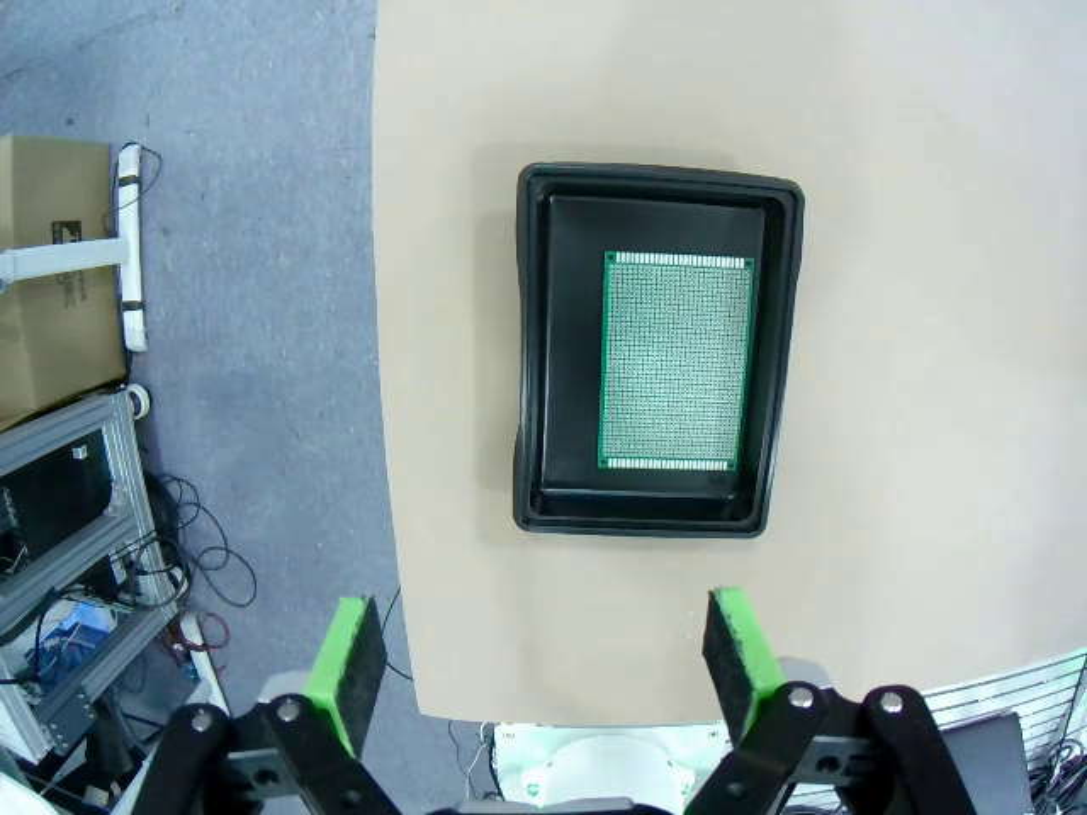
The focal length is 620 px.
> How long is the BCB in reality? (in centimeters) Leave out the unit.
11.7
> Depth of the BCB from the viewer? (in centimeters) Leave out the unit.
31.8
